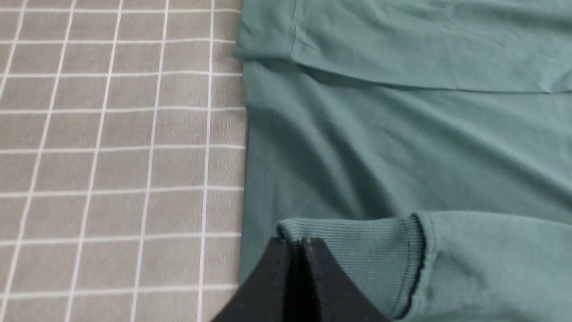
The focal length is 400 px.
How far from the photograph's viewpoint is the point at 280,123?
370 mm

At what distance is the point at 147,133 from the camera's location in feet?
1.194

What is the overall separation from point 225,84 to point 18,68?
197 mm

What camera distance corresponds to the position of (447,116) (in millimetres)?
374

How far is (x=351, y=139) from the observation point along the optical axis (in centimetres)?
36.0

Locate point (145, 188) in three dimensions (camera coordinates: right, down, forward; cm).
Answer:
(-12.0, 1.9, 34.2)

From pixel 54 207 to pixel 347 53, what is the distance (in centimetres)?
29.9

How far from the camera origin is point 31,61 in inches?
15.34

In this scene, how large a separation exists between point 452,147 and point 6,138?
394 millimetres

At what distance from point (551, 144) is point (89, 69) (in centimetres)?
42.9

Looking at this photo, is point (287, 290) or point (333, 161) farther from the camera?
point (333, 161)

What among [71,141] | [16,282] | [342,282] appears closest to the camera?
[342,282]

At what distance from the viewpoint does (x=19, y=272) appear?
1.013 ft

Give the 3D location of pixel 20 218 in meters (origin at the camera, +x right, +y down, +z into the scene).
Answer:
(-0.215, 0.042, 0.326)

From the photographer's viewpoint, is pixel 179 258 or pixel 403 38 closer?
pixel 179 258

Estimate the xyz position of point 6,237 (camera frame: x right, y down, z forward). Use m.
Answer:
(-0.222, 0.056, 0.319)

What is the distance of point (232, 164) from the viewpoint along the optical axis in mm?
356

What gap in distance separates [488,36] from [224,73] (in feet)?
0.908

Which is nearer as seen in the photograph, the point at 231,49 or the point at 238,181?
the point at 238,181

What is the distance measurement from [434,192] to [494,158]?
63mm

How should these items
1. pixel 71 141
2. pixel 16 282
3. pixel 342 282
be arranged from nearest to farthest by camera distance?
pixel 342 282
pixel 16 282
pixel 71 141

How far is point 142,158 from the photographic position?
35.4cm

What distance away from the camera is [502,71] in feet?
1.264
